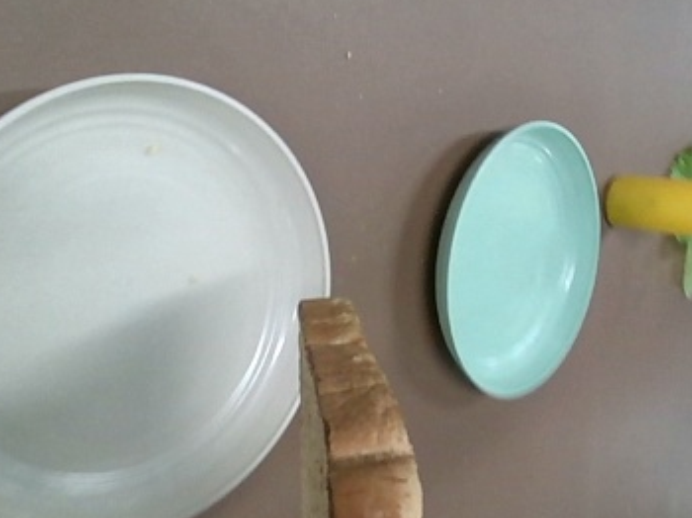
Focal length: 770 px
Give me the range from the camera to the spot at pixel [163, 311].
Answer: 14.4 inches
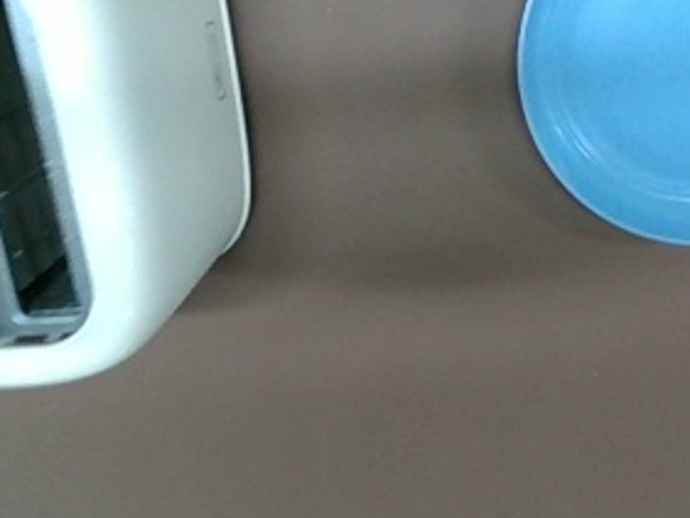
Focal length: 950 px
Give me the range from the camera to the spot at pixel [23, 443].
Answer: 24.5 inches
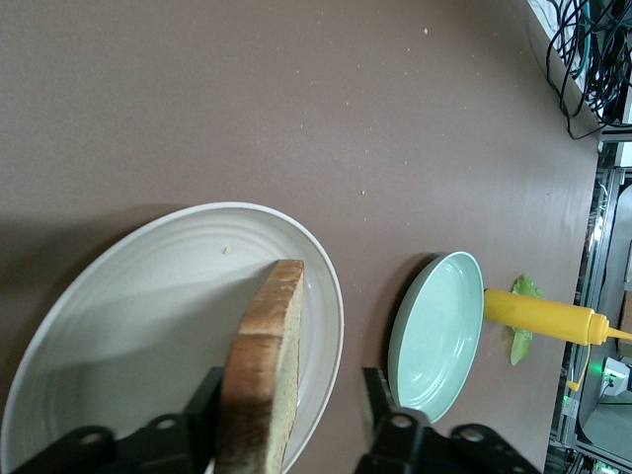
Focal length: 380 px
Give me the range from the camera to the spot at pixel [397, 230].
Answer: 15.1 inches
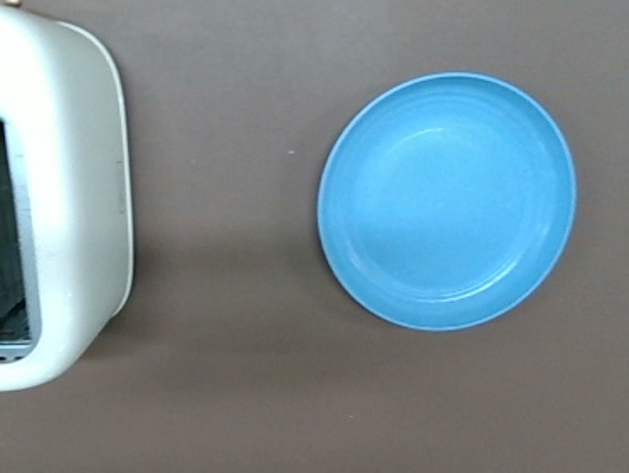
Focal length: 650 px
Give me the range from the camera to the spot at pixel [298, 281].
Answer: 21.1 inches
